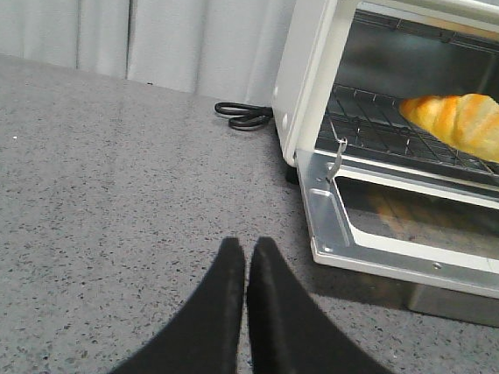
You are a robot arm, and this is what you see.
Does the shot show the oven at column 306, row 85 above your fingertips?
yes
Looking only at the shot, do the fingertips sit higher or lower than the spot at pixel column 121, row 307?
higher
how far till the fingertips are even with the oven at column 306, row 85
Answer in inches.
11.2
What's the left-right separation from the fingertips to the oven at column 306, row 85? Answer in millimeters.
56 to the right
